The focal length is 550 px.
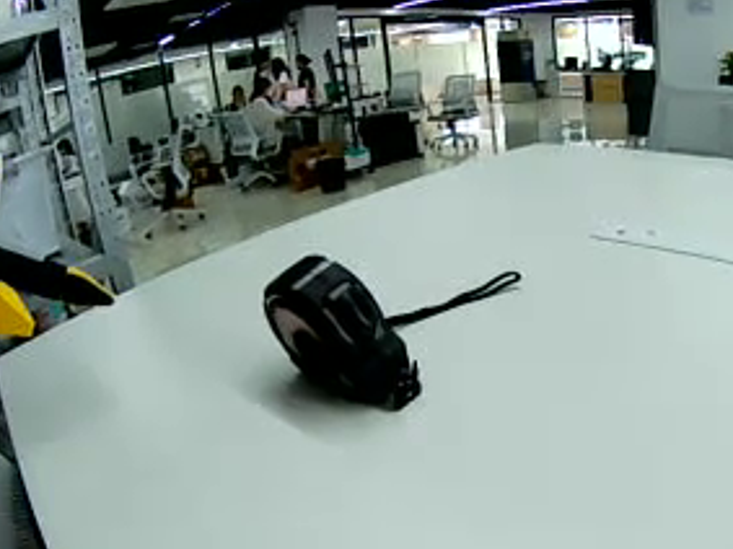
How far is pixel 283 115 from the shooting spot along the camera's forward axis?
523.7 centimetres

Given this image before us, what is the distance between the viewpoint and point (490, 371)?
0.35 meters

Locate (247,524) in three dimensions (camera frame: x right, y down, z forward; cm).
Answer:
(-6.4, 12.5, 25.4)

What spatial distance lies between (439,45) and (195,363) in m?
5.85

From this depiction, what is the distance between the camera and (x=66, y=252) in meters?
1.20

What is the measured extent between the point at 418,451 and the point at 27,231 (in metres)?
1.19

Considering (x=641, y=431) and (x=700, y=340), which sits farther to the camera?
(x=700, y=340)

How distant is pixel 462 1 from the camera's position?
5467 millimetres

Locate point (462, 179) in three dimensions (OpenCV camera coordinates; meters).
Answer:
(0.164, -0.167, 0.938)

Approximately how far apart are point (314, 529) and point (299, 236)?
0.54m

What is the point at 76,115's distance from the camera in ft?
3.18

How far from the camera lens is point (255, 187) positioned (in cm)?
527.6

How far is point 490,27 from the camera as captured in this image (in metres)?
5.50

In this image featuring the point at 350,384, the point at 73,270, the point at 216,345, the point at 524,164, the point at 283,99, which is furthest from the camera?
the point at 283,99

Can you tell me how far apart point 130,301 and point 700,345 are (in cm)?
60.7

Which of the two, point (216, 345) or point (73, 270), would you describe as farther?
point (216, 345)

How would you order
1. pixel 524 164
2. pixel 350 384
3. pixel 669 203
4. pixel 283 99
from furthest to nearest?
1. pixel 283 99
2. pixel 524 164
3. pixel 669 203
4. pixel 350 384

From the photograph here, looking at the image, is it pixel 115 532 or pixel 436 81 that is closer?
pixel 115 532

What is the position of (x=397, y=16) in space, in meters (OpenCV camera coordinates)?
(0.266, -2.862, 5.584)

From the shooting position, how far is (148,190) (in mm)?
4576

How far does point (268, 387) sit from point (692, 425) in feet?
0.93

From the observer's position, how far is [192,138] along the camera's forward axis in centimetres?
566.9

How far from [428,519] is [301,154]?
4.80 meters
